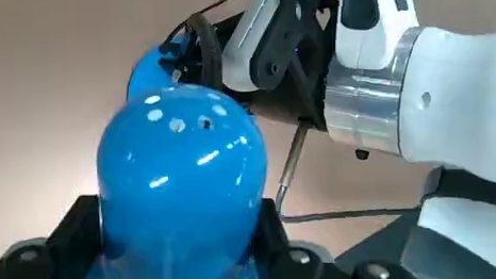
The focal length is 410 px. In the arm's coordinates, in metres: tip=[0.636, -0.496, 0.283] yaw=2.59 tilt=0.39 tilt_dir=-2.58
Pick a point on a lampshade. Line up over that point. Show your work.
Lampshade: at (179, 196)
Where the gripper would land: (179, 214)
Gap right in the image ≈ -0.004 m
Gap up in the image ≈ 0.009 m
Image right, in the arm's axes = (cos(yaw), sin(yaw)) = (cos(2.59), sin(2.59)) = (-0.852, 0.524)
Image up, in the arm's axes = (-sin(yaw), cos(yaw)) = (-0.524, -0.852)
Move = gap right * image right + gap up * image up = -0.004 * (-0.852, 0.524) + 0.009 * (-0.524, -0.852) = (-0.001, -0.010) m
Target = tip + move = (0.636, -0.496) + (-0.001, -0.010) = (0.635, -0.506) m
Distance to move = sqrt((-0.001)^2 + (-0.010)^2) = 0.010 m
Lined up before moving (within 0.02 m)? 0.010 < 0.02, so yes
